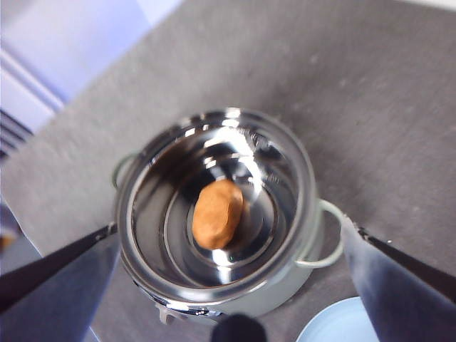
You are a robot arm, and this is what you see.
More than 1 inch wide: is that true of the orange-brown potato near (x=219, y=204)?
yes
